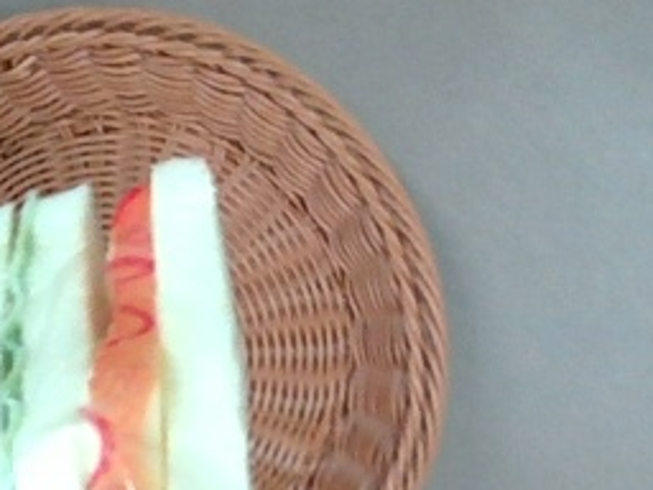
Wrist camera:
Tell me if the point at [113, 77] is nearer to the camera than 0.2 meters. Yes or no?
Answer: No.
Less than 0.2 meters from the camera: is that where the point at [644, 381] is? Yes or no?
Answer: No.
How far into the scene is the point at [608, 179], counting from the camera?
Answer: 0.45 meters.
which of the point at [70, 373] and the point at [294, 80] does the camera see from farther away
Answer: The point at [294, 80].
distance from camera to the point at [108, 31]?
Answer: 0.41 meters.
Is the point at [345, 230] less than 0.2 meters away from where the picture was taken? Yes or no?
Answer: No.
How long would a straight line from the point at [70, 373] to the point at [644, 381] be?
Answer: 0.37 meters.
